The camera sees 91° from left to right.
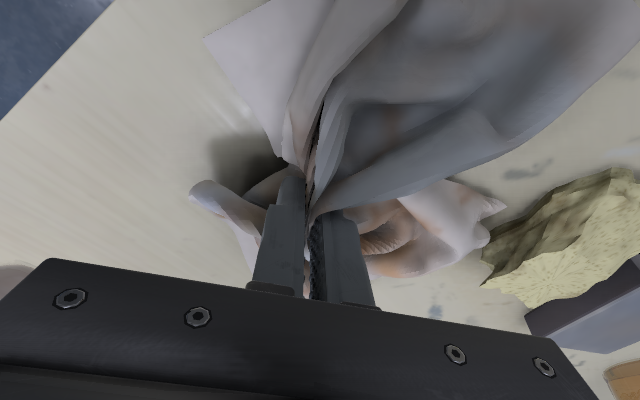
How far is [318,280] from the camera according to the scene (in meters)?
0.099

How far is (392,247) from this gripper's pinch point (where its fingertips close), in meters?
0.065

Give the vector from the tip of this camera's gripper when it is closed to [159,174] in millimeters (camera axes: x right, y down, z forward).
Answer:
(-83, -13, 22)

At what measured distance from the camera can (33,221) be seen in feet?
0.678

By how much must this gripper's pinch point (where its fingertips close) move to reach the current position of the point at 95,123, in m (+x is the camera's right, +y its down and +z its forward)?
(-0.103, -0.036, 0.000)

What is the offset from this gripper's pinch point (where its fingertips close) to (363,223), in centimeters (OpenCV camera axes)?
(2.9, 1.4, 1.5)

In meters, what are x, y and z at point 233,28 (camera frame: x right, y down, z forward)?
(-0.033, -0.066, 0.121)

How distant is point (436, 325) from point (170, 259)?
0.213 m

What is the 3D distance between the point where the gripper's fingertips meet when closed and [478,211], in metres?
0.092

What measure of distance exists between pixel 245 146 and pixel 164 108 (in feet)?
0.131

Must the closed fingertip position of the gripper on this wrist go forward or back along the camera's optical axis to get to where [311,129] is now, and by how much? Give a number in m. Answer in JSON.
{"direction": "back", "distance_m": 0.043}

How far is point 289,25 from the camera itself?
119mm

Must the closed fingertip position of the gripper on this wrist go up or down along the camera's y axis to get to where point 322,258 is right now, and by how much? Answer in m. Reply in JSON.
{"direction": "down", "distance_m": 0.020}

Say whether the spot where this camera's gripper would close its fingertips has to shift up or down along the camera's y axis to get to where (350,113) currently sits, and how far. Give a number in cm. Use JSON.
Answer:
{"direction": "up", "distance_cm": 3.0}

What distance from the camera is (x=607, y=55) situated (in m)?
0.095

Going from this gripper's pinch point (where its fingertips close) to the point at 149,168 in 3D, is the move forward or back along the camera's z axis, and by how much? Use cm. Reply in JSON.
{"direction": "forward", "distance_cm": 1.9}

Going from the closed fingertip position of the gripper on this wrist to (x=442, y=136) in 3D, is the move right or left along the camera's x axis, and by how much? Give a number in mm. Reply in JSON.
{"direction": "right", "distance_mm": 50}

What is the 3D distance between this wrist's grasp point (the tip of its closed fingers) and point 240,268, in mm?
113

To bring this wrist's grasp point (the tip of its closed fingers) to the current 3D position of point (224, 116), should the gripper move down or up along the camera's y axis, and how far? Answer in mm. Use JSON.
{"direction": "up", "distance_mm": 38}

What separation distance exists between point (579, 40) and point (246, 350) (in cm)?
12.6
